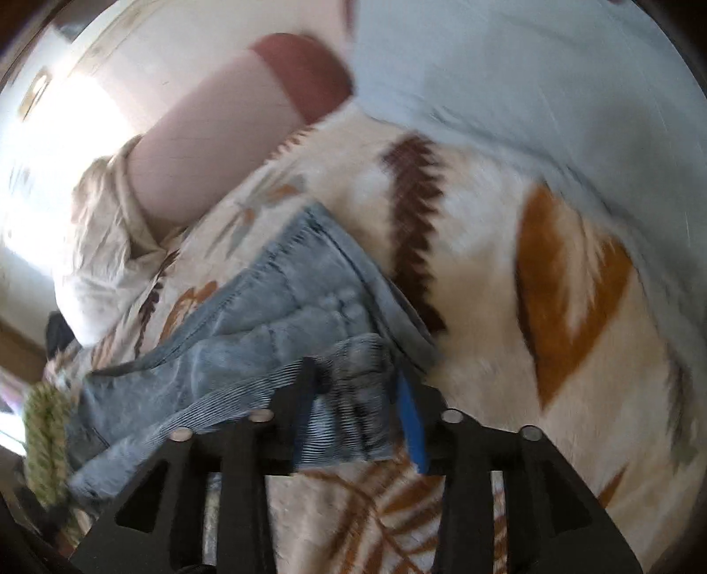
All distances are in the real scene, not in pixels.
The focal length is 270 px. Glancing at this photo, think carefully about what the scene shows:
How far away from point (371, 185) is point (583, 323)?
20.4 cm

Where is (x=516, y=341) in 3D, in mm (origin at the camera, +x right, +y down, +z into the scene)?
(88, 25, 124)

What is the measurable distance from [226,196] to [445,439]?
0.46 m

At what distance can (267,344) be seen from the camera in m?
0.17

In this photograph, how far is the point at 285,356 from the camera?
16.2 cm

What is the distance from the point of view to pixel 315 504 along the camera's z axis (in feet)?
0.39

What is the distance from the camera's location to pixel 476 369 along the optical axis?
126mm

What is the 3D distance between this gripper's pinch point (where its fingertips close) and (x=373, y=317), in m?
0.03

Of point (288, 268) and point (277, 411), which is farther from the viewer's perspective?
point (288, 268)

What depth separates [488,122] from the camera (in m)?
0.17

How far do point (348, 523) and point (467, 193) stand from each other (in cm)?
23.4

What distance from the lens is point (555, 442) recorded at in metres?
0.09

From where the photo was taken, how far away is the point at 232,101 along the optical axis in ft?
1.10

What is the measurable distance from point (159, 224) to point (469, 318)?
52.5 centimetres

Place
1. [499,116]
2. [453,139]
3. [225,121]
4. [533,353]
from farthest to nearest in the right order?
[225,121] > [453,139] > [499,116] > [533,353]

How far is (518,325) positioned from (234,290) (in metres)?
0.22

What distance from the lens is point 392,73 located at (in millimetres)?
225

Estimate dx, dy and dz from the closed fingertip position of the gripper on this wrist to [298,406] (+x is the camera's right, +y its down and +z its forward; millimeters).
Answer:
(-18, -1, -48)

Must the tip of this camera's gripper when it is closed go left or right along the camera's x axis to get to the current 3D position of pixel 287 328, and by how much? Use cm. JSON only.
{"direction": "left", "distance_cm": 4.3}

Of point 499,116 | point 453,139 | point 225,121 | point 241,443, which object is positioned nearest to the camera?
point 241,443

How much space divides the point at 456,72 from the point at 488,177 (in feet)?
0.34

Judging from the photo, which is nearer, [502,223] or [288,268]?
[502,223]

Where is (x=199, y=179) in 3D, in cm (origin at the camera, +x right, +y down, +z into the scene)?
(-26.4, -20.1, 38.9)

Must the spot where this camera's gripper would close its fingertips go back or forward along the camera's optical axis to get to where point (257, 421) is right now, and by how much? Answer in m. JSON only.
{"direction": "back", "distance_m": 0.057}

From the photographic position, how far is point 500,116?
0.527 feet

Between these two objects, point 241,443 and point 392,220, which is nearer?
point 241,443

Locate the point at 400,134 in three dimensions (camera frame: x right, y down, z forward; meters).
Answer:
(0.054, -0.179, 0.263)
